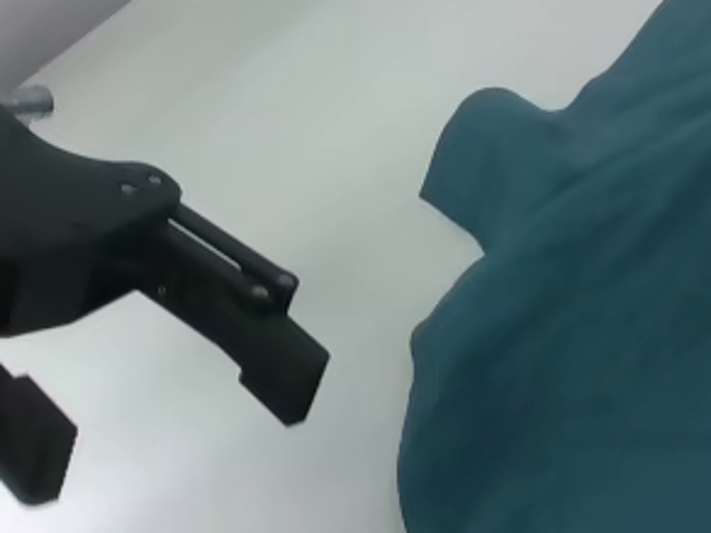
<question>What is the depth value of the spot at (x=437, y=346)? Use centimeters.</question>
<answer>Roughly 44.4 centimetres from the viewpoint.</answer>
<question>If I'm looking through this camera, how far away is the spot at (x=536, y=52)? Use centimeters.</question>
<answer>The depth is 54.4 centimetres.</answer>
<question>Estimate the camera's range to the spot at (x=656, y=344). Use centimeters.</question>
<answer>It's about 40.6 centimetres away.</answer>
